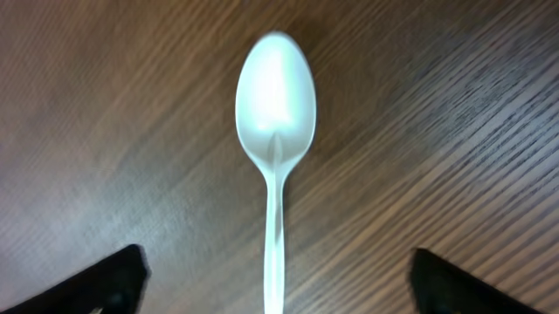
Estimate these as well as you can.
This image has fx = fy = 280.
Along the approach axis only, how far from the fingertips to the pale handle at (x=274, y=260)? I'd say 4.7cm.
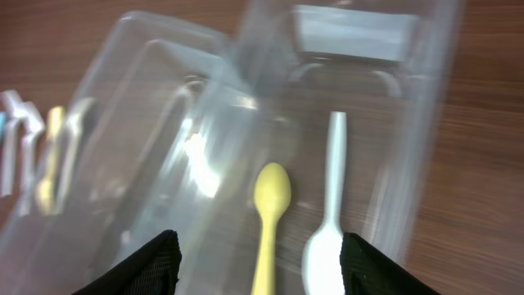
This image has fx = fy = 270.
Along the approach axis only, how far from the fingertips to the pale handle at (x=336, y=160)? I'd say 14.2cm.
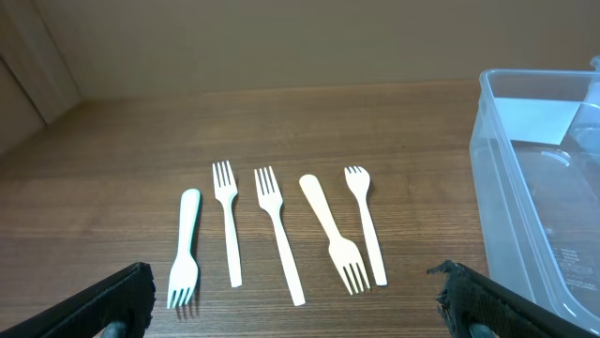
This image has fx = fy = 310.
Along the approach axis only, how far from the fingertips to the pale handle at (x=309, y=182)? I'd say 25.5cm.
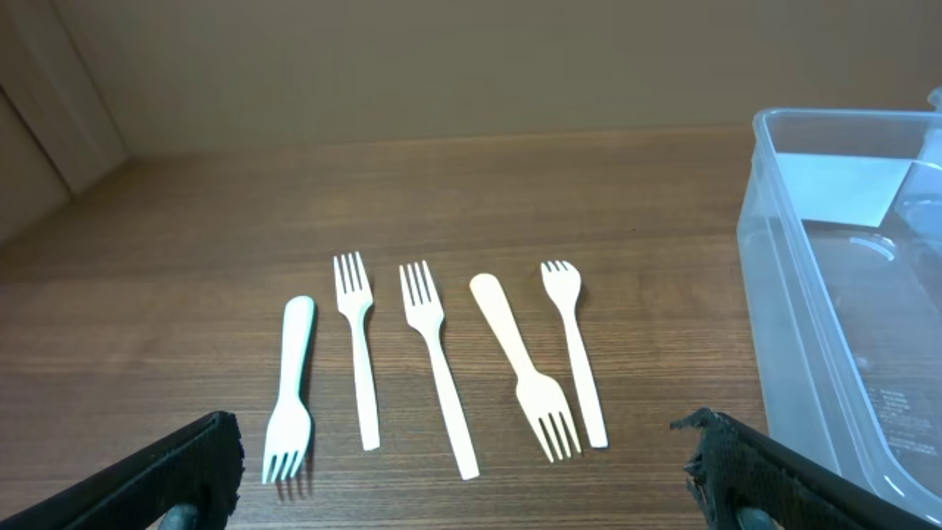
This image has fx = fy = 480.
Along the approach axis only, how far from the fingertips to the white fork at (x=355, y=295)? I'd say 25.6cm.
